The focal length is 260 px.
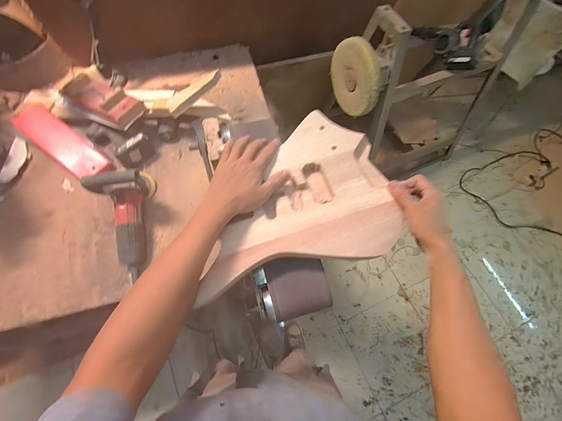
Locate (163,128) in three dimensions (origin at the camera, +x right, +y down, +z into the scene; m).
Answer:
(-0.369, -0.257, 0.829)

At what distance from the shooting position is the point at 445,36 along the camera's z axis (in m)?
1.137

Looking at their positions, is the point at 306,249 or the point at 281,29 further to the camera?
the point at 281,29

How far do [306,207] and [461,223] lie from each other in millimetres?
1445

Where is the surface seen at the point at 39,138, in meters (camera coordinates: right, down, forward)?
(-0.700, -0.209, 0.764)

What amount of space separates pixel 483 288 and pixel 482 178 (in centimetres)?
67.8

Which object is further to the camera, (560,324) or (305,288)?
(560,324)

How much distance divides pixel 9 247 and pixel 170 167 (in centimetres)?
46.2

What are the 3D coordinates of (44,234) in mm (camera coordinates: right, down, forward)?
(-648, 65, 724)

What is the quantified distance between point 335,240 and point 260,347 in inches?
38.77

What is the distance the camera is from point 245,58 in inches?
40.04

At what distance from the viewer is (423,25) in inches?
47.59

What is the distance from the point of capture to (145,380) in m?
0.285

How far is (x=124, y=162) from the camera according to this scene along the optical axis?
2.507ft

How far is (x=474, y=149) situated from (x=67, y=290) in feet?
7.223

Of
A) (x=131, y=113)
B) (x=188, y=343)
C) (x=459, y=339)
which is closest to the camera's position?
(x=459, y=339)

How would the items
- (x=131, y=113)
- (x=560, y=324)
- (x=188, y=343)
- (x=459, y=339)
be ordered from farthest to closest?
1. (x=560, y=324)
2. (x=188, y=343)
3. (x=131, y=113)
4. (x=459, y=339)

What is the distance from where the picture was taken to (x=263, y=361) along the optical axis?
46.97 inches

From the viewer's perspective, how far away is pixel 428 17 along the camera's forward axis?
1180 millimetres

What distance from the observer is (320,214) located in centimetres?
44.7

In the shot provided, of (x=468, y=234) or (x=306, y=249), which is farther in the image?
(x=468, y=234)

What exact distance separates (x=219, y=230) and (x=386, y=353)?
49.29 inches

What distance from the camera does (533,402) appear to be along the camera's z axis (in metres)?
1.199
